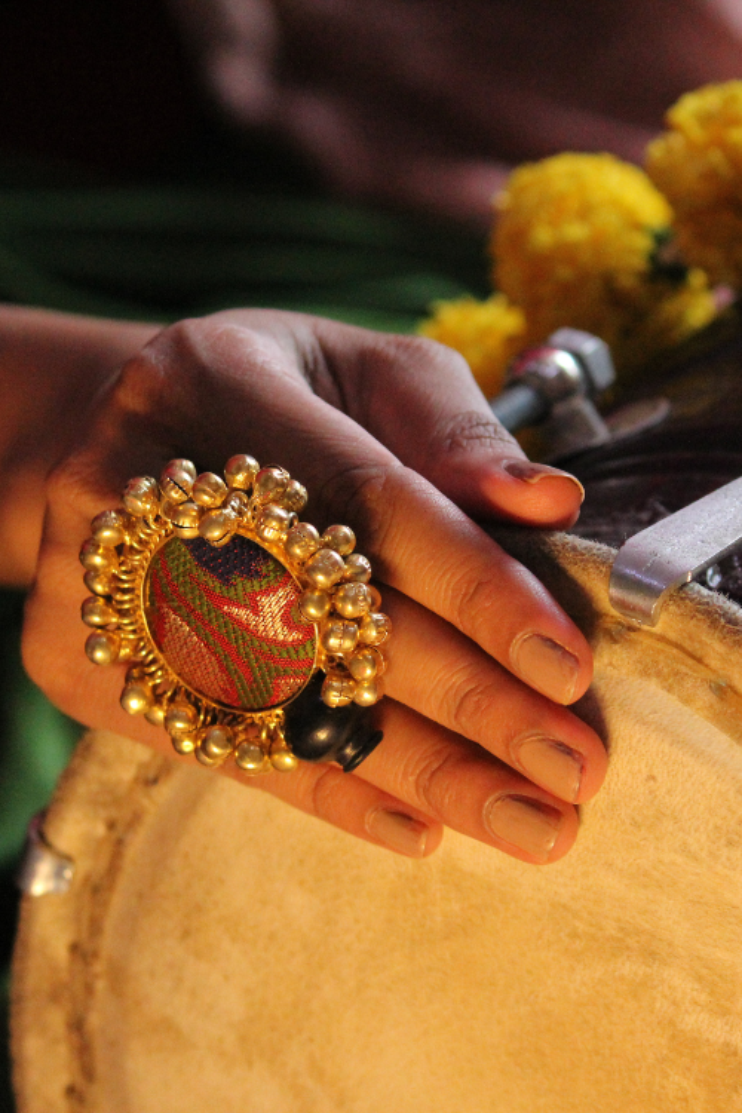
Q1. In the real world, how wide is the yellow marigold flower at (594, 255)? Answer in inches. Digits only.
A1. 2.1

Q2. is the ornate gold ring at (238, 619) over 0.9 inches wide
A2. Yes.

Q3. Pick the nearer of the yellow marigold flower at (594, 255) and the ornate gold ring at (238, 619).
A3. ornate gold ring

